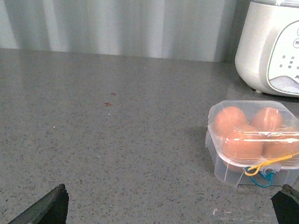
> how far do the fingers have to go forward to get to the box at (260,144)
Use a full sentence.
For the fingertips to be even with the box at (260,144), the arm must advance 14.4 centimetres.
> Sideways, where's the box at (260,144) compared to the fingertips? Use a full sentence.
To be in line with the box at (260,144), the fingertips should slide 10.7 centimetres to the right.
